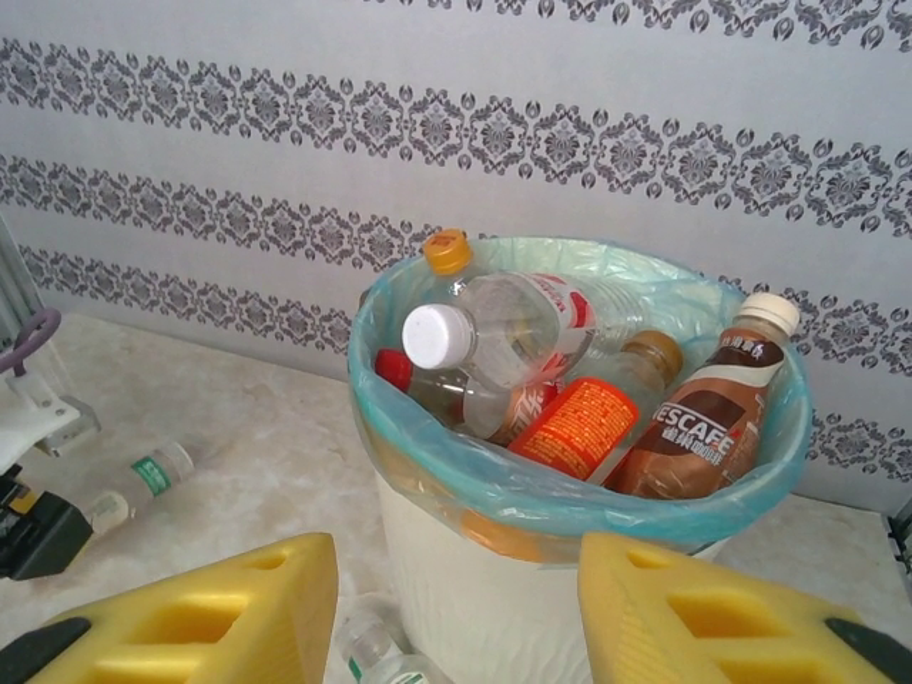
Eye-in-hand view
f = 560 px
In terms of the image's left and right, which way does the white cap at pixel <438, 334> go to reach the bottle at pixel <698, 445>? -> right
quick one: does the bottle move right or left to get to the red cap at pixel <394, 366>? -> left
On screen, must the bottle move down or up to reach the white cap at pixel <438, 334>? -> up
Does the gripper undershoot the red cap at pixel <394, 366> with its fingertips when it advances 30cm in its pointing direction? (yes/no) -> no
